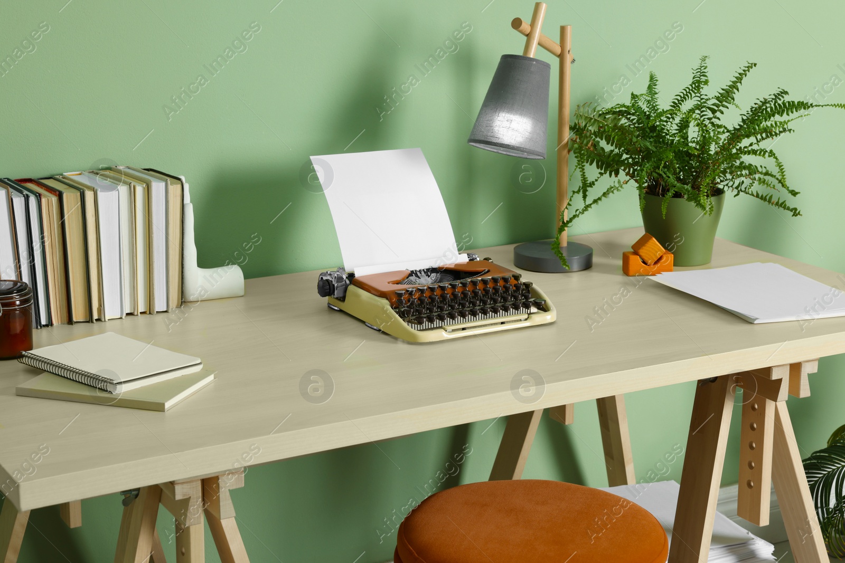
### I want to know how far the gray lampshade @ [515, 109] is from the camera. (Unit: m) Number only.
1.707

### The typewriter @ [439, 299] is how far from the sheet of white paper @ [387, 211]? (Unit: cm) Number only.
20.9

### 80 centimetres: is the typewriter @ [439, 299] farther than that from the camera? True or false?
true

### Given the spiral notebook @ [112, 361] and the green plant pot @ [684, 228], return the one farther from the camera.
green plant pot

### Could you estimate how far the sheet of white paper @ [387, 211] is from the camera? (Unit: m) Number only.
1.713

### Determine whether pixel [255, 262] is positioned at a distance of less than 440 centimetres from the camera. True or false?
true

